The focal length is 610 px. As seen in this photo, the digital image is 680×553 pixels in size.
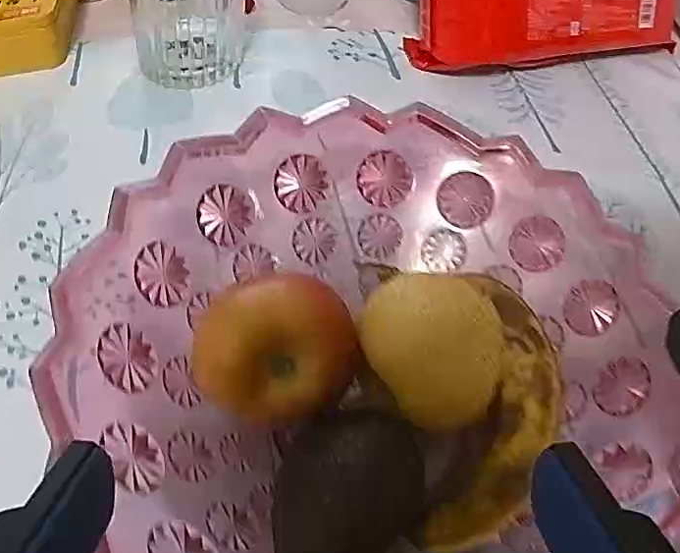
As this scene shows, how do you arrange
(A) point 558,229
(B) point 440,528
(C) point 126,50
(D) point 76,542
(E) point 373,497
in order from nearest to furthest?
(D) point 76,542 < (E) point 373,497 < (B) point 440,528 < (A) point 558,229 < (C) point 126,50

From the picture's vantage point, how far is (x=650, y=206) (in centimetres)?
39.1

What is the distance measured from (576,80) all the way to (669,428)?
336 millimetres

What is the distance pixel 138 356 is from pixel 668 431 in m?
0.230

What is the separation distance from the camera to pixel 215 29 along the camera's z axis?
0.375 meters

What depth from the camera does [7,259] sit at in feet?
0.996

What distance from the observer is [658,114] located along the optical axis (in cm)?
45.8

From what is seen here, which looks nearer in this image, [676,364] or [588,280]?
[676,364]

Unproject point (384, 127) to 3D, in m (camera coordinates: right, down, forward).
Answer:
(0.023, -0.076, 0.303)

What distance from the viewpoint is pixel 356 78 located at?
422 millimetres

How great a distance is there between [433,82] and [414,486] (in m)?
0.314

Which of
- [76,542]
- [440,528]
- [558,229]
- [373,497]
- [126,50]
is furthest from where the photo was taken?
[126,50]

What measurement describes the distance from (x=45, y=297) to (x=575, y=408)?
0.900ft

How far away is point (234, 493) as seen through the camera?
236mm

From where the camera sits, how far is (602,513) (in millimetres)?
88

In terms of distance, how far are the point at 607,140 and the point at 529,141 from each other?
73 millimetres

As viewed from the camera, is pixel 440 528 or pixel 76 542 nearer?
pixel 76 542

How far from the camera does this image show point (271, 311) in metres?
0.225

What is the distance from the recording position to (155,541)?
0.193 m

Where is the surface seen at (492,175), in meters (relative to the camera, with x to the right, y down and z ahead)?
(0.079, -0.052, 0.303)

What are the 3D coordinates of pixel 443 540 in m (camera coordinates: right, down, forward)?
(0.042, 0.106, 0.224)

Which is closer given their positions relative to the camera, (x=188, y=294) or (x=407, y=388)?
(x=407, y=388)

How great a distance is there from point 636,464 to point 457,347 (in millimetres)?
100
